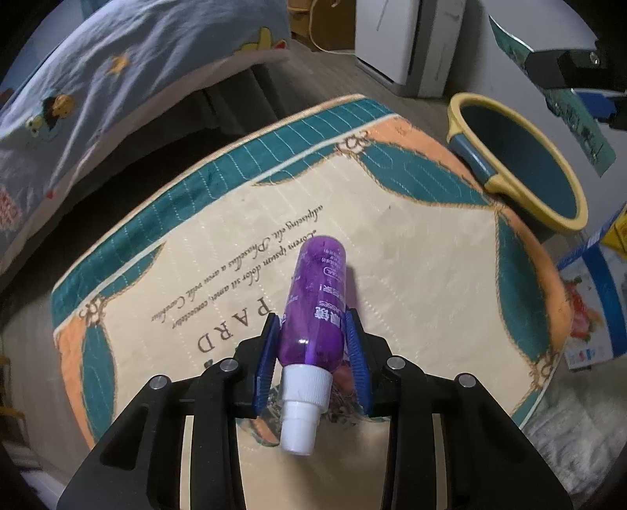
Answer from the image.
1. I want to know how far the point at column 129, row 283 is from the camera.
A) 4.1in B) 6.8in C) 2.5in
B
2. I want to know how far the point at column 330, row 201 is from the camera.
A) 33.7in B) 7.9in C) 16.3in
B
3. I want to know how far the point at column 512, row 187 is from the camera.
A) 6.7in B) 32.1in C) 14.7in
A
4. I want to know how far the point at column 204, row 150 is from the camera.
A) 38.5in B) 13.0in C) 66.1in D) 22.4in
D
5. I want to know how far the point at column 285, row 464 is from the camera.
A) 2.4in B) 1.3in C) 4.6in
C
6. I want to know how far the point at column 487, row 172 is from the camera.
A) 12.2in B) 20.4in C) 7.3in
C
